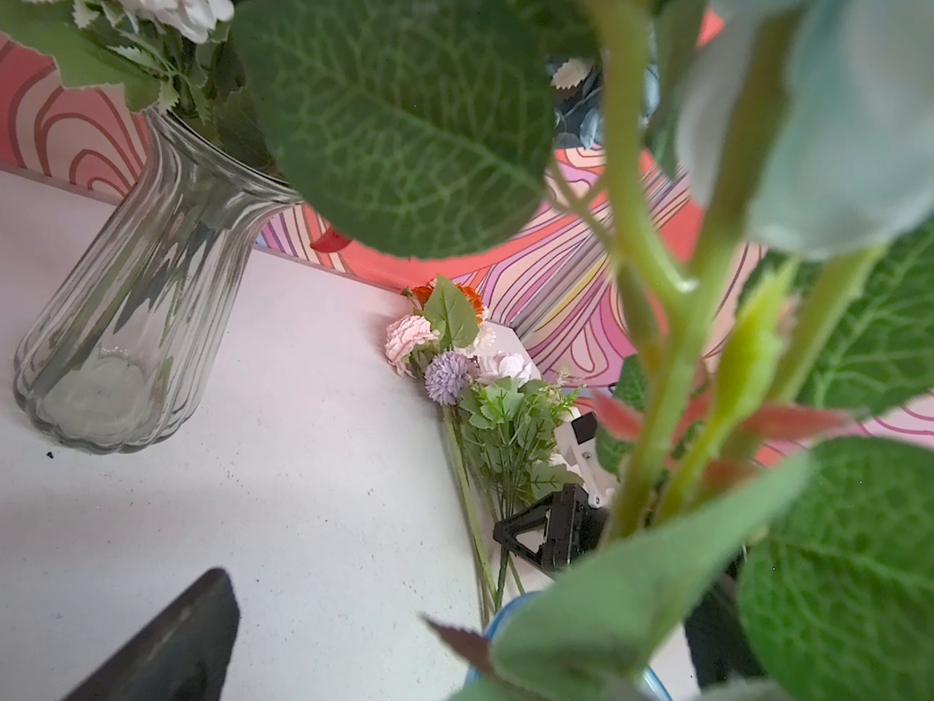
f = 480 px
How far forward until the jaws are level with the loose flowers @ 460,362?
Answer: 403 millimetres
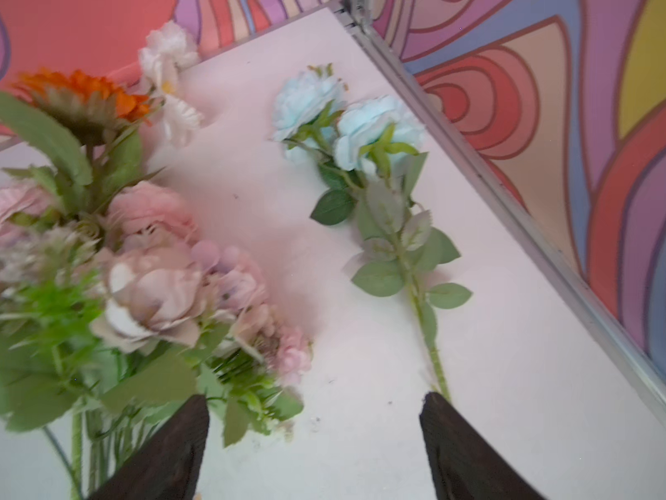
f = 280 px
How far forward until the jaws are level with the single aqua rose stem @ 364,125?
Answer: 192 millimetres
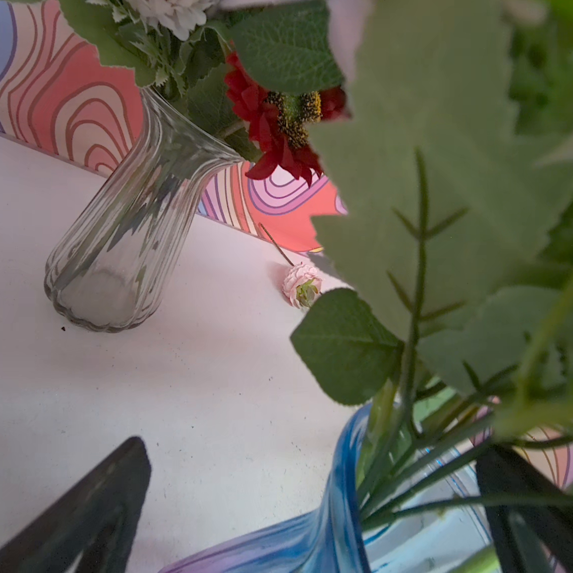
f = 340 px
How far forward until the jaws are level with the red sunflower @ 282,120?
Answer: 146 millimetres
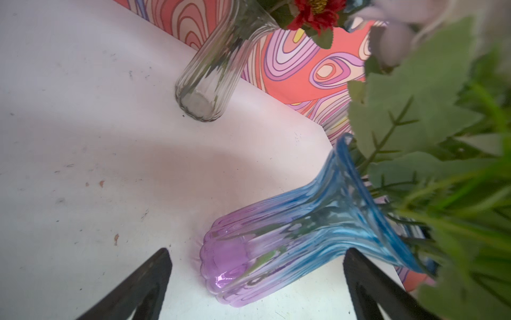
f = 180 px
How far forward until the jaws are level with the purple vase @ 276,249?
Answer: 52 millimetres
